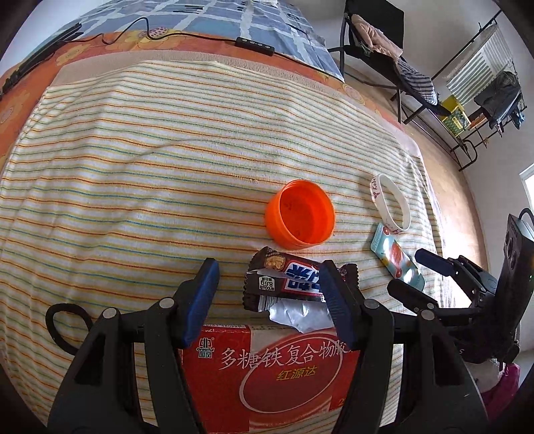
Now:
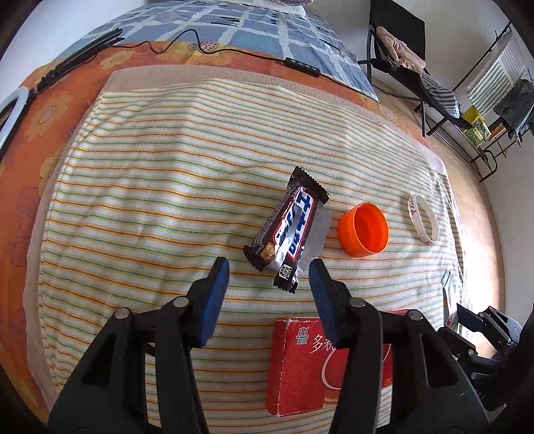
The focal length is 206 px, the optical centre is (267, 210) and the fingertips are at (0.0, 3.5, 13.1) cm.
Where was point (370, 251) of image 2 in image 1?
[305, 242]
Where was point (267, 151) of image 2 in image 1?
[185, 127]
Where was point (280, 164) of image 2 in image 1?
[198, 140]
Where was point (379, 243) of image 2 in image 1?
[322, 231]
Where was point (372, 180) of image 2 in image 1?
[321, 157]
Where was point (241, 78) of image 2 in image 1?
[176, 58]
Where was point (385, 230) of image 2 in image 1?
[330, 215]
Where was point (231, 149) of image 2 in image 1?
[145, 129]
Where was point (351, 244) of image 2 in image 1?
[279, 233]
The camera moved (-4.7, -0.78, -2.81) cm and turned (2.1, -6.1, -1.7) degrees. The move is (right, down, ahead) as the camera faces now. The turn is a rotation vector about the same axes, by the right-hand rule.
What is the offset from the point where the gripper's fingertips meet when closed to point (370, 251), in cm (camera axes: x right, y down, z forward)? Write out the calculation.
Same point in image 1: (305, 242)
Lens distortion: too large to triangulate
Depth ≈ 16.0 cm
Right of the camera ≈ 8.9 cm
Down from the camera ≈ 3.5 cm
Offset = (right, down, depth) - fingertips = (8.9, 3.5, 16.0) - (0.0, 3.5, 13.1) = (8.9, 0.0, 2.9) cm
Is that point where the fingertips would close? no
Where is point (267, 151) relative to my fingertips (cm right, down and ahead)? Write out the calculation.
Same point in image 1: (185, 127)
Lens distortion: too large to triangulate
Depth ≈ 18.0 cm
Right of the camera = (x - centre x) · depth / focal length = (267 - 267) · 18.0 / 206 = 0.0 cm
Down from the camera = (y - centre y) · depth / focal length = (151 - 210) · 18.0 / 206 = -5.2 cm
Offset = (right, down, depth) - fingertips = (0.0, -5.2, 18.0) - (0.0, 3.5, 13.1) = (0.0, -8.7, 4.9) cm
Is that point where the fingertips would close? no
